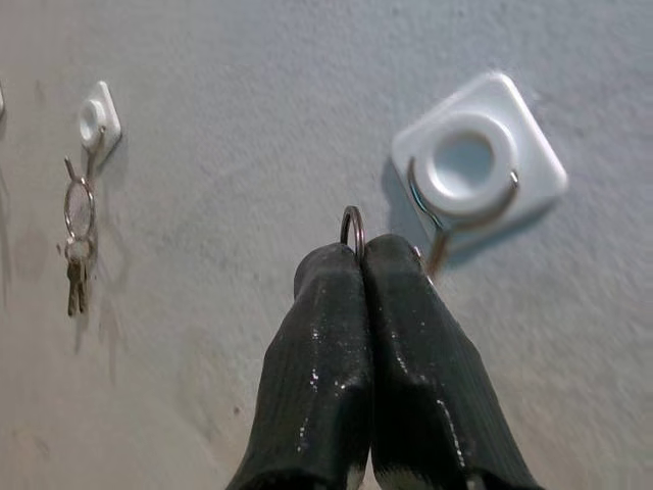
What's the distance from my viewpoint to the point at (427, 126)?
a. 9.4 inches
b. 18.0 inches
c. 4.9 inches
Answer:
c
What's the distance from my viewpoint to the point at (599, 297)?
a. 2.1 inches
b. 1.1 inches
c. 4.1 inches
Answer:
c
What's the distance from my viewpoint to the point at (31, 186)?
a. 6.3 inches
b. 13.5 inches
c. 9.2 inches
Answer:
b
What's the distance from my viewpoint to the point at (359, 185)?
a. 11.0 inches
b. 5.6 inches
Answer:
b
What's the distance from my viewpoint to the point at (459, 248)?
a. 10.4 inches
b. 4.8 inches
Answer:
b
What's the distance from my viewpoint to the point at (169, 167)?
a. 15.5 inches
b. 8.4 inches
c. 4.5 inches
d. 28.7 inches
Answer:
b
